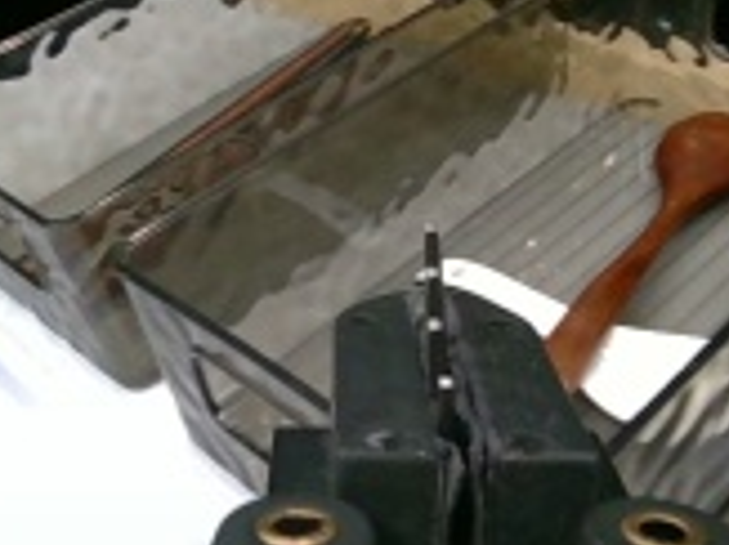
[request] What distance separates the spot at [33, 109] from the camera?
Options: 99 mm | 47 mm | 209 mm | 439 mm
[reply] 439 mm
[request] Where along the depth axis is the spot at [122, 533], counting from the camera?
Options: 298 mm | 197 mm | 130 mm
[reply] 298 mm
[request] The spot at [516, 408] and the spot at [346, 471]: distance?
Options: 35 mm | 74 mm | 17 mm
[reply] 17 mm
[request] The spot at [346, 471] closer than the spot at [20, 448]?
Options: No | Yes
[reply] Yes
